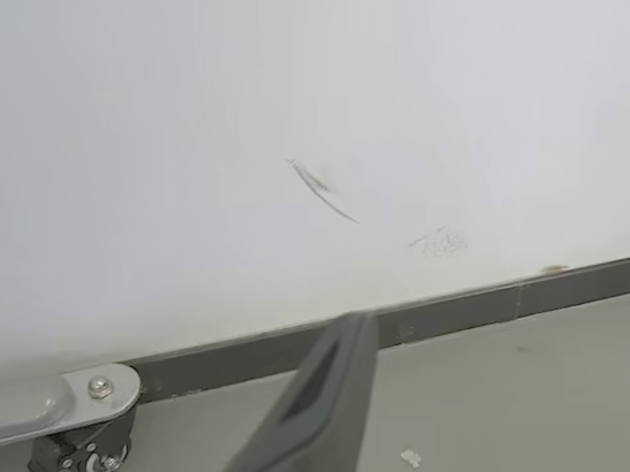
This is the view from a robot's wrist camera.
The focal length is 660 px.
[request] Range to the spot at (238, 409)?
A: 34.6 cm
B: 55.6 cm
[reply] B
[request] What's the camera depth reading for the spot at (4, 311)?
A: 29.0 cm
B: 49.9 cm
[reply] B
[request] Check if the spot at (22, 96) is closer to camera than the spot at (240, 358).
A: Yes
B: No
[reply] A
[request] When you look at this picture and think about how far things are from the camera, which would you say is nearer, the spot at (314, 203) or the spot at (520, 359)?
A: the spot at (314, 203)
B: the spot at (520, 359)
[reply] A
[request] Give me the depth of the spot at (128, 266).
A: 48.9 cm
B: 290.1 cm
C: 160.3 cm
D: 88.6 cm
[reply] A
